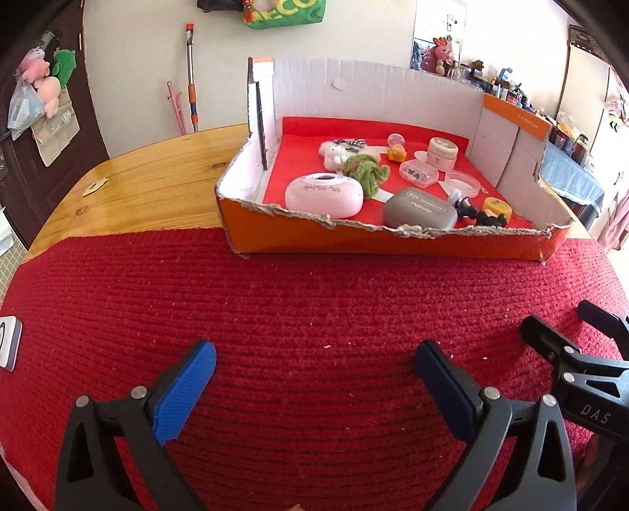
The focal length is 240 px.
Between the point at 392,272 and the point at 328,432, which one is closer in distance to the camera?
the point at 328,432

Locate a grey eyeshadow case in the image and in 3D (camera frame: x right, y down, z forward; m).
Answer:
(418,208), at (0.067, -0.042, 0.143)

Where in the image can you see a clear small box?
[418, 173]

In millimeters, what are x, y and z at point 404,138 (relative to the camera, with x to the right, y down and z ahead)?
(116, -174, 261)

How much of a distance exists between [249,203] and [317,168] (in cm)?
12.9

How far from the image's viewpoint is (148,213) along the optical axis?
0.616 ft

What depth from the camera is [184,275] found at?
137mm

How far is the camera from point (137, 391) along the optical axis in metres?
0.060

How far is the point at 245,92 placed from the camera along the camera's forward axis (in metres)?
0.887

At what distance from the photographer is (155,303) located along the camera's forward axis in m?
0.124

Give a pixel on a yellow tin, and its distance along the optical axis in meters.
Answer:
(496,206), 0.163 meters

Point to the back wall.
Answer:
[144,72]

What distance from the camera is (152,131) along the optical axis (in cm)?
93.3

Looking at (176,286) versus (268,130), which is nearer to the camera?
(176,286)

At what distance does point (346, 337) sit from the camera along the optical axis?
0.116 m

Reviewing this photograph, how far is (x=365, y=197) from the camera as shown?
0.179 meters

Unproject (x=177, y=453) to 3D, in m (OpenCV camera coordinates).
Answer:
(-0.065, 0.084, 0.075)

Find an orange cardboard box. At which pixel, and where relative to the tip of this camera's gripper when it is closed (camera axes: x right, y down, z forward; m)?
(377, 241), offset (0.033, -0.051, -0.008)

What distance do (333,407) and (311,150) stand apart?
24.4cm

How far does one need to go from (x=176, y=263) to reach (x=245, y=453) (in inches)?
4.88

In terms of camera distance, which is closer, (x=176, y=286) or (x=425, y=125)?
(x=176, y=286)

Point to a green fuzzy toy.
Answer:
(365, 169)

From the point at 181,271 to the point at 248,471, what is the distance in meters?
0.123
